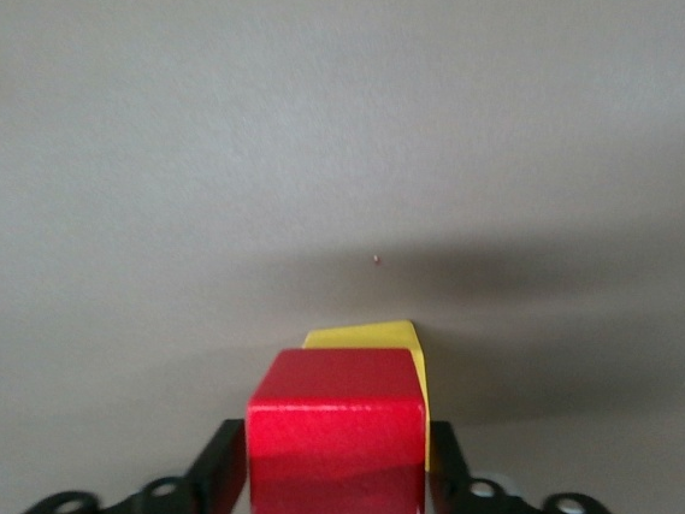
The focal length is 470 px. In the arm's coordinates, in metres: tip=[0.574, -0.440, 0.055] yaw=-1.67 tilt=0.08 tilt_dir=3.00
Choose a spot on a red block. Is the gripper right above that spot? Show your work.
Red block: at (336, 417)
Spot straight below the gripper: (336, 442)
Gap right in the image ~ 0.003 m
Gap up in the image ~ 0.024 m
Image right, in the arm's axes = (cos(yaw), sin(yaw)) = (cos(-1.67), sin(-1.67)) = (-0.099, -0.995)
Image up, in the arm's axes = (-sin(yaw), cos(yaw)) = (0.995, -0.099)
Move = gap right * image right + gap up * image up = 0.003 * (-0.099, -0.995) + 0.024 * (0.995, -0.099) = (0.024, -0.005) m
Target = tip + move = (0.574, -0.440) + (0.024, -0.005) = (0.598, -0.445) m
Distance to move = sqrt(0.024**2 + (-0.005)**2) = 0.025 m
Lined up (within 0.02 m)? 0.025 >= 0.02, so no
